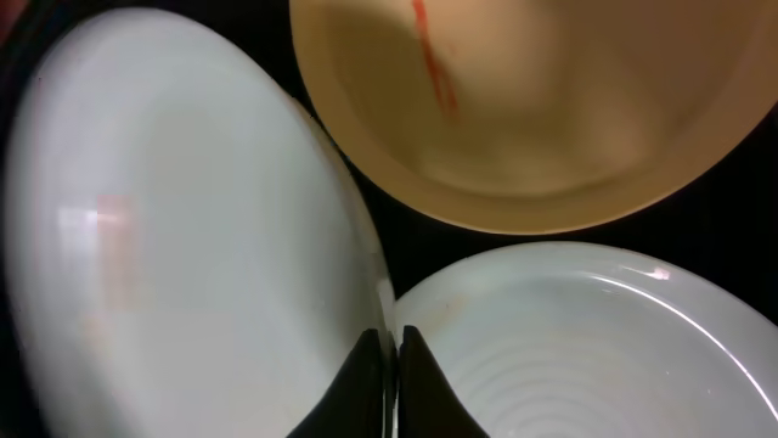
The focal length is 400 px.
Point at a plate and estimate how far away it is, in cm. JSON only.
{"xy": [530, 116], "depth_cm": 16.6}
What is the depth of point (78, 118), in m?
0.138
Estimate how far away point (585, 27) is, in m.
0.158
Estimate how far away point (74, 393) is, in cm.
15.6
